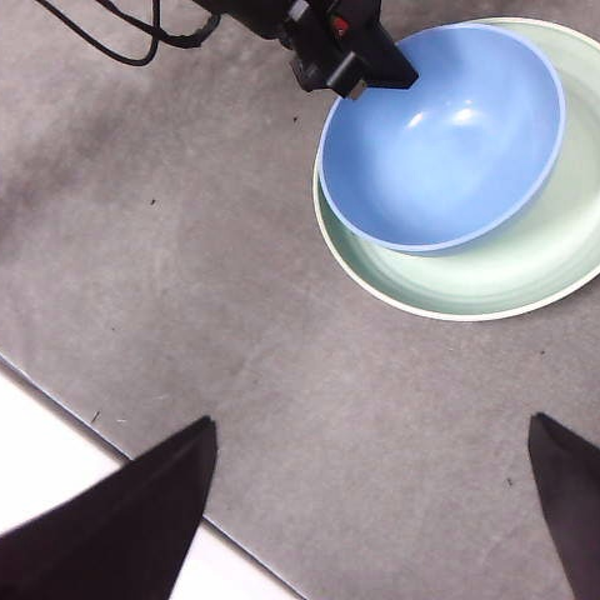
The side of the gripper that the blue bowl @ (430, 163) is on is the right.
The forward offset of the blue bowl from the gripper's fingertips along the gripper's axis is 26.7 centimeters.
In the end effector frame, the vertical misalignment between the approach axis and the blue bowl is 2.2 centimeters up.
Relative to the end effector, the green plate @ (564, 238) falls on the right.
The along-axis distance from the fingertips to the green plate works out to 21.6 centimeters.
